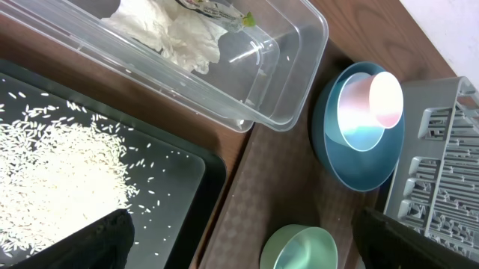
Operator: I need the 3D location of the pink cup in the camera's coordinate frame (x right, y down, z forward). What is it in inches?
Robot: (6.6, -1.5, 12.2)
